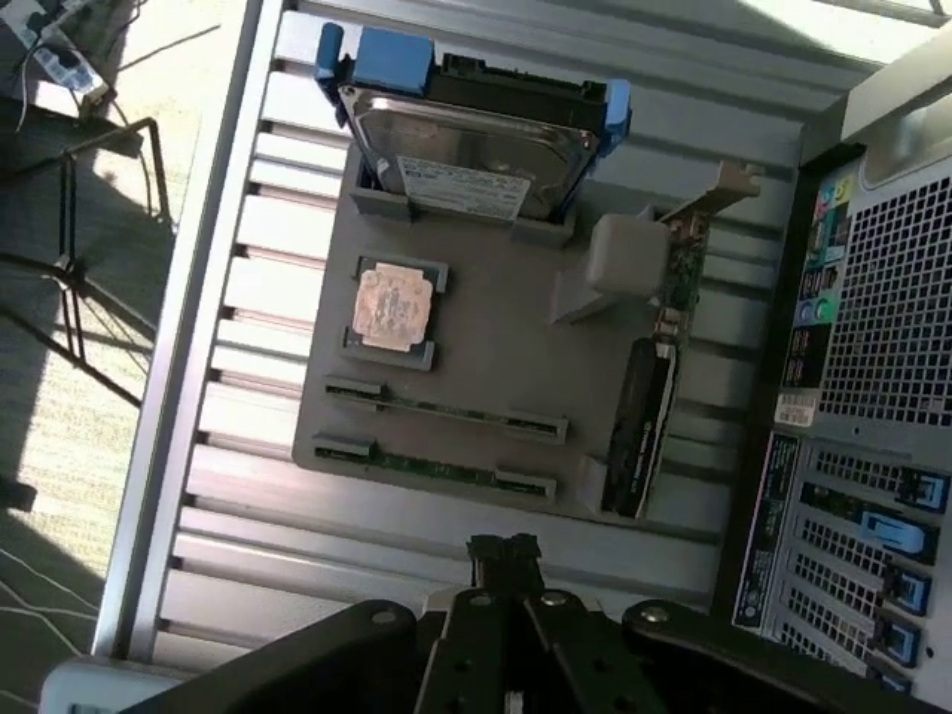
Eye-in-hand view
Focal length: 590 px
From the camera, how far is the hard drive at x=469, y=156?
Estimated at 25.0cm.

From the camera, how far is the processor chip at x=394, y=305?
Estimated at 34.6cm.

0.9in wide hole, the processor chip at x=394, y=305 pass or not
No

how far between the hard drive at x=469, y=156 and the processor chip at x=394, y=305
They're about 11.9cm apart.

